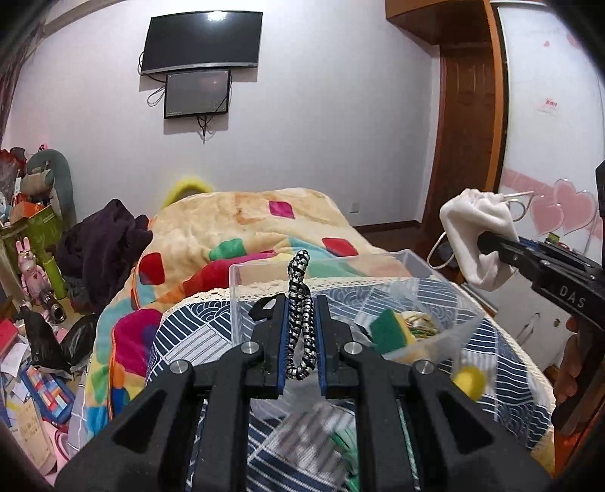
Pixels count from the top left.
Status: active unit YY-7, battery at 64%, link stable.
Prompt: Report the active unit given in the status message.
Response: YY-7

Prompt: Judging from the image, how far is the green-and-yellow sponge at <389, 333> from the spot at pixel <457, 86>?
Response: The straight-line distance between the green-and-yellow sponge at <389, 333> and the spot at pixel <457, 86> is 2.37 m.

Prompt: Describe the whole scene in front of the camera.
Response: A bedroom is seen past a black gripper, with a bed covered by a colourful blanket and a blue-and-white patterned cloth. A clear plastic bin with a few items in it sits on the bed, and another gripper at the right holds a white cloth item with loops. Two dark screens hang on the far wall, and the left side is cluttered with bags, toys and other belongings.

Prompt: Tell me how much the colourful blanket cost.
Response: Can't tell from the photo

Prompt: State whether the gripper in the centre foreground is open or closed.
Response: Nearly closed, on a black-and-white cord

